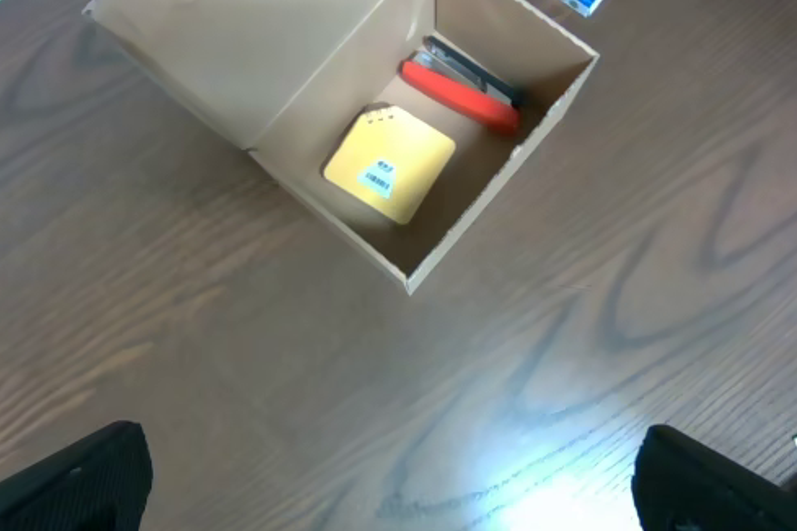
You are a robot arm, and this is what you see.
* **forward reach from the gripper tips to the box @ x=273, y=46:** 31 centimeters
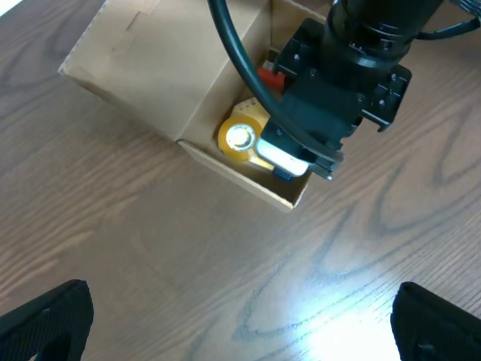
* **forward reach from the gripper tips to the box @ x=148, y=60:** 31 centimeters
